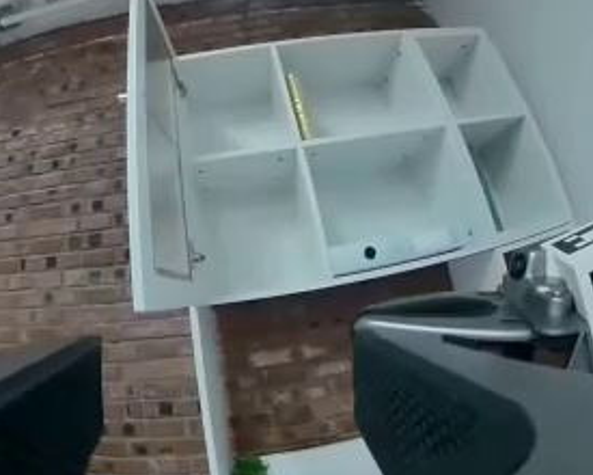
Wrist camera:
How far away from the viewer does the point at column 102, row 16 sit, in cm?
119.4

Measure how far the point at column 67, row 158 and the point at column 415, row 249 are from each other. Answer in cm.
124.3

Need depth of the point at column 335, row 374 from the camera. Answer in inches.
40.2

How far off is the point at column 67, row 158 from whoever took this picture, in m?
1.050

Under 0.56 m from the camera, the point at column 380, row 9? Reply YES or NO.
NO

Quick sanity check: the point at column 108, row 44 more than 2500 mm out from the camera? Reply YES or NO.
NO

